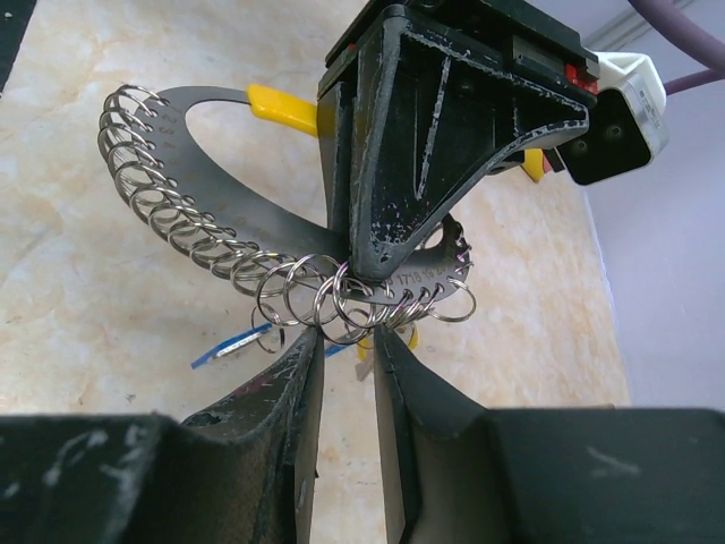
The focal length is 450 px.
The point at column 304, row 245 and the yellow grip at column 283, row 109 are 6.6 cm apart.
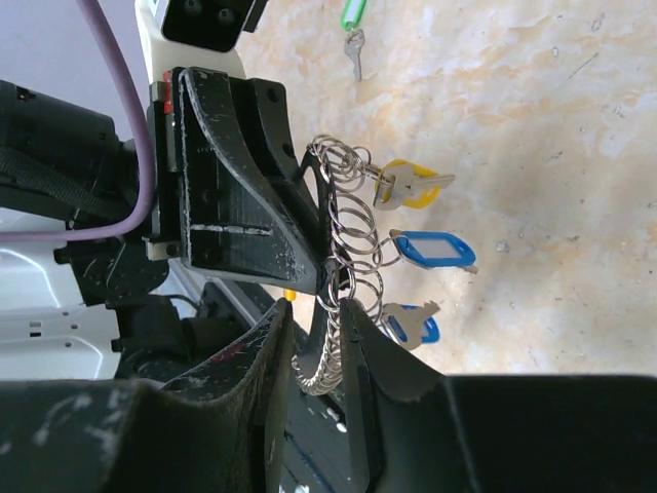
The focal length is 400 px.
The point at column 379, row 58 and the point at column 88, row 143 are 25.9 cm apart.
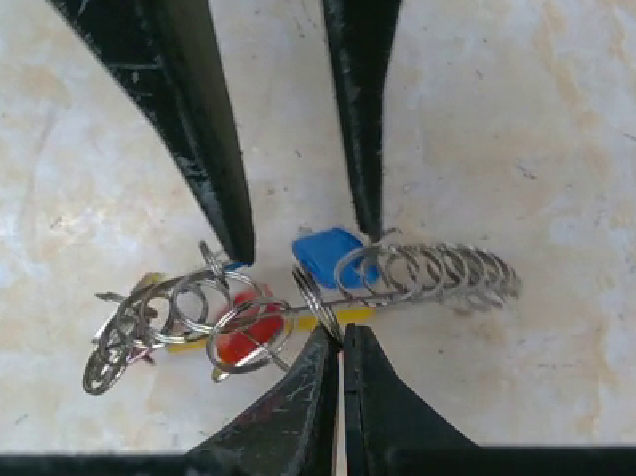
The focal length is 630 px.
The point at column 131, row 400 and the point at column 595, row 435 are 20.0 cm apart.
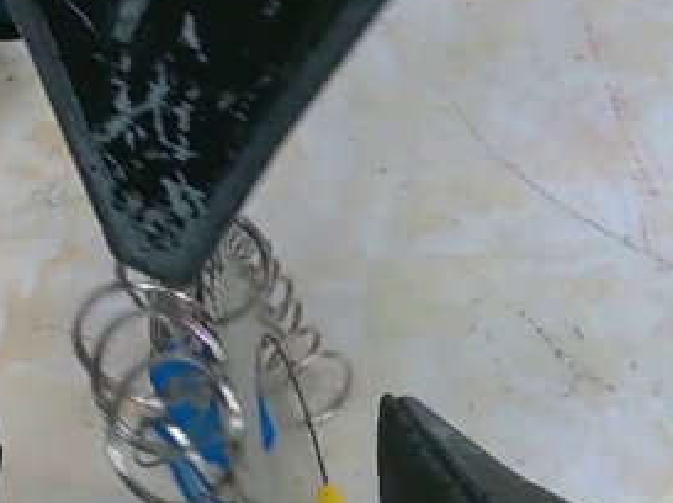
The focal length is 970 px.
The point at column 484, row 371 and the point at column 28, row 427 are 13.0 cm apart.
